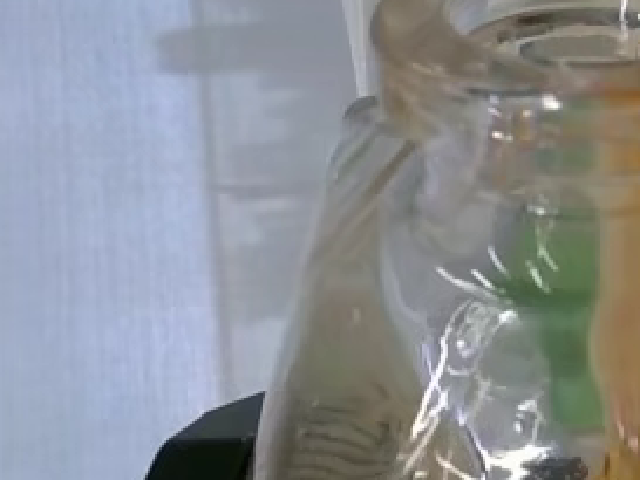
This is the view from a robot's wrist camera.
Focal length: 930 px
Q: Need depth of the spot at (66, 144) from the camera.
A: Around 80 cm.
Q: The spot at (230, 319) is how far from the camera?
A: It's roughly 78 cm from the lens.
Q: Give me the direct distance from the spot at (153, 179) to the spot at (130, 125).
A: ~5 cm
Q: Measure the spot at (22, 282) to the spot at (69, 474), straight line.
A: About 15 cm apart.
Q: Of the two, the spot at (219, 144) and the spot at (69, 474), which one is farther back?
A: It's the spot at (219, 144).
